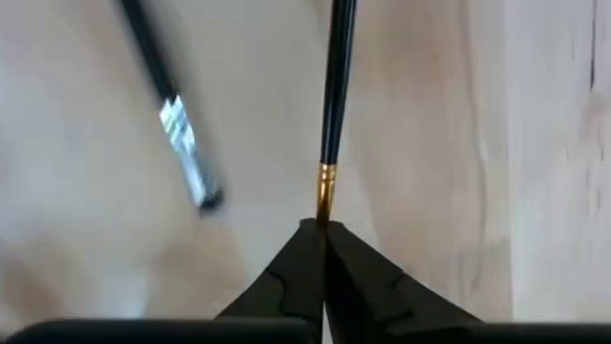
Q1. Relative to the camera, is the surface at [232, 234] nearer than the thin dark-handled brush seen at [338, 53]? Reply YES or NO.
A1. NO

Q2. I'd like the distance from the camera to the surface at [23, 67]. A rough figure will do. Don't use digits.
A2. ten centimetres

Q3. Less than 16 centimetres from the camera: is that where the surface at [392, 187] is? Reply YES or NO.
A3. YES

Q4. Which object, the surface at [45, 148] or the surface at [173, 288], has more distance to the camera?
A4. the surface at [173, 288]

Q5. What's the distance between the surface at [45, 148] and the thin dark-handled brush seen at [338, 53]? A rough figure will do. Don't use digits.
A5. eight centimetres

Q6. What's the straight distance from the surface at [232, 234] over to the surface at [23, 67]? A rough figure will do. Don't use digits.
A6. seven centimetres

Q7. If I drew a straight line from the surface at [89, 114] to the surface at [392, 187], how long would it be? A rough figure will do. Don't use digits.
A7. nine centimetres

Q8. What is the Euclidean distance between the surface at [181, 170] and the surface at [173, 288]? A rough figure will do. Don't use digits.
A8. five centimetres

